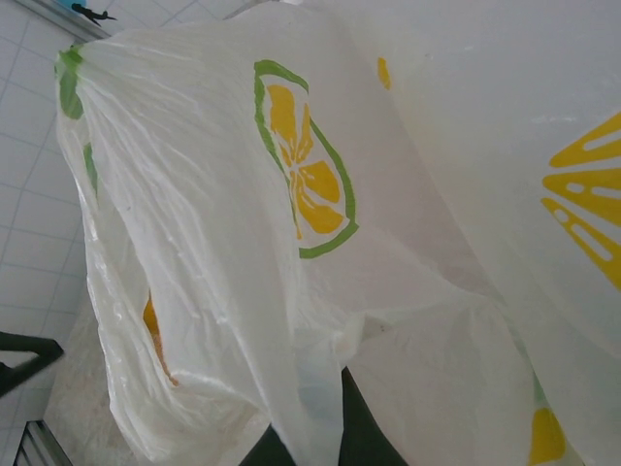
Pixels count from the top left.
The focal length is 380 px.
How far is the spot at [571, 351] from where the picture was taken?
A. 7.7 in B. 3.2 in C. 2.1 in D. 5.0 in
A. 7.7 in

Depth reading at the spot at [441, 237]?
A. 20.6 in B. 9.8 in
B. 9.8 in

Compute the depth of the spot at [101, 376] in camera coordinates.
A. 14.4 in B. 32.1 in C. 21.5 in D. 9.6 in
C. 21.5 in

